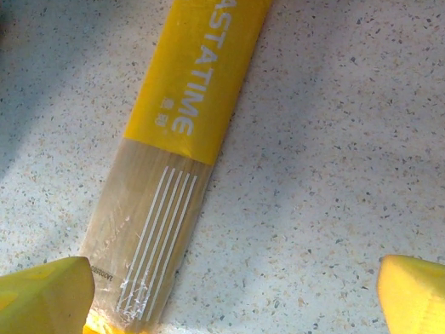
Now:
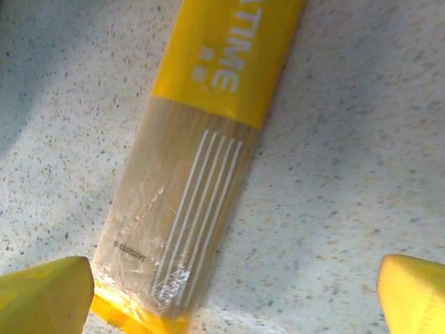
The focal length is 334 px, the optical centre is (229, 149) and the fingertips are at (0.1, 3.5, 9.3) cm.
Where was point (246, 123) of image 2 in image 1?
[200, 160]
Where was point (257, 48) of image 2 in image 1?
[208, 100]
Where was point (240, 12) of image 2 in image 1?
[195, 70]
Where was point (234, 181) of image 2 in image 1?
[190, 209]
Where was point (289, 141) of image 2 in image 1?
[238, 175]
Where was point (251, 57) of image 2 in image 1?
[204, 107]
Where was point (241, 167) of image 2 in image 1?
[196, 198]
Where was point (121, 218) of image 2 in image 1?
[93, 243]
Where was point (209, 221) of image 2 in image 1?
[168, 244]
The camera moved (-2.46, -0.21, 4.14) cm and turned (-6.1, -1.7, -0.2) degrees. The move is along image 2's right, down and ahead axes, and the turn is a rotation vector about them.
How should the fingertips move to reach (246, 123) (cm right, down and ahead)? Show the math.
In image 1: (200, 160)
Lens distortion: small
Without the rotation = (200, 160) rotated by (6.1, 1.7, 0.2) degrees = (210, 124)
Parallax in x = 210 - 246 = -36 px
Pixels from centre = 210 - 229 = -19 px
Depth = (focal length * move right - pixels from centre * move ahead) / parallax = (334 * (-2.46) - (-19) * 4.14) / (-36) = (-821.64 - (-78.66)) / (-36) = -742.98 / (-36) = 20.6 cm
Right of the camera = (x - centre x) * depth / focal length = (246 - 229) * 20.6 / 334 = 1.0 cm
Down from the camera = (y - centre y) * depth / focal length = (123 - 149) * 20.6 / 334 = -1.6 cm
Offset = (right, down, depth) - fingertips = (1.0, -1.6, 20.6) - (0.1, 3.5, 9.3) = (0.9, -5.1, 11.3) cm
Is that point where the fingertips would close? no
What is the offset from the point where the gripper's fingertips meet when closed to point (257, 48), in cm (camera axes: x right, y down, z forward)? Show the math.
In image 1: (208, 100)
Lens distortion: small
Without the rotation = (208, 100) rotated by (6.1, 1.7, 0.2) degrees = (218, 63)
Parallax in x = 218 - 257 = -39 px
Pixels from centre = 218 - 229 = -11 px
Depth = (focal length * move right - pixels from centre * move ahead) / parallax = (334 * (-2.46) - (-11) * 4.14) / (-39) = (-821.64 - (-45.54)) / (-39) = -776.1 / (-39) = 19.9 cm
Right of the camera = (x - centre x) * depth / focal length = (257 - 229) * 19.9 / 334 = 1.7 cm
Down from the camera = (y - centre y) * depth / focal length = (48 - 149) * 19.9 / 334 = -6.0 cm
Offset = (right, down, depth) - fingertips = (1.7, -6.0, 19.9) - (0.1, 3.5, 9.3) = (1.6, -9.5, 10.6) cm
Is that point where the fingertips would close? no
